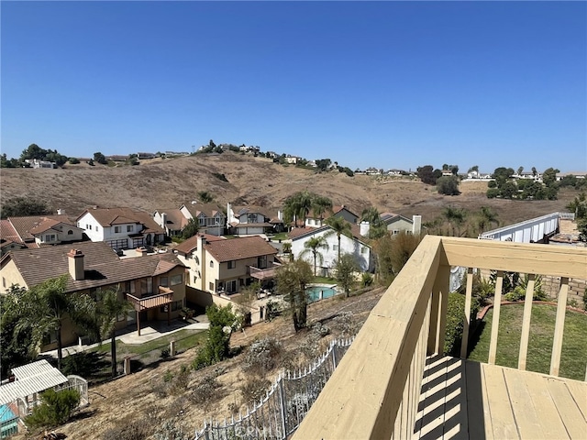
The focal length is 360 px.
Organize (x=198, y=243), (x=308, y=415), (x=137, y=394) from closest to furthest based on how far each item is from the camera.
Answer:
1. (x=308, y=415)
2. (x=137, y=394)
3. (x=198, y=243)

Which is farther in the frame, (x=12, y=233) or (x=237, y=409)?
(x=12, y=233)

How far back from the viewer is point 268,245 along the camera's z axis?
31250 millimetres

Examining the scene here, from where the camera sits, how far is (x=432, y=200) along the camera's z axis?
77.0 metres

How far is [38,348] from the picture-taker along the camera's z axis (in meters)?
17.4

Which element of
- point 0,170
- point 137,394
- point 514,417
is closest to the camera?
point 514,417

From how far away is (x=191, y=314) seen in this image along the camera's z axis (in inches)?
933

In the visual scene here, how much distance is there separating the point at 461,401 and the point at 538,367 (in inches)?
151

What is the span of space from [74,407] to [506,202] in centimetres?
6739

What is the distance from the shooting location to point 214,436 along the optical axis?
488 cm

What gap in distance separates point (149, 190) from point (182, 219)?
3113 centimetres

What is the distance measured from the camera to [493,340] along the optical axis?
3.12 meters

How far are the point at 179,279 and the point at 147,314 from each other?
3000 millimetres

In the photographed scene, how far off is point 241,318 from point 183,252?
1235 cm

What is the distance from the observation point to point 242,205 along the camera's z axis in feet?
213

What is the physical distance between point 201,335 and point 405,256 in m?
11.9

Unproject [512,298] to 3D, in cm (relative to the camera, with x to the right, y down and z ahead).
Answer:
(570, 204, 947)

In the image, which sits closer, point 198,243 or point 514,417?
point 514,417

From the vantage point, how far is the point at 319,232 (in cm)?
3425

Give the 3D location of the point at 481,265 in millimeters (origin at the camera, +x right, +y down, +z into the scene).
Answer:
(1625, 393, 3150)

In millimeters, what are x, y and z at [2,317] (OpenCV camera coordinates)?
(-11749, 3941, 14672)

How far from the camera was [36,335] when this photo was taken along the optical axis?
1475 cm

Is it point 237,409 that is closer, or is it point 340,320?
point 237,409
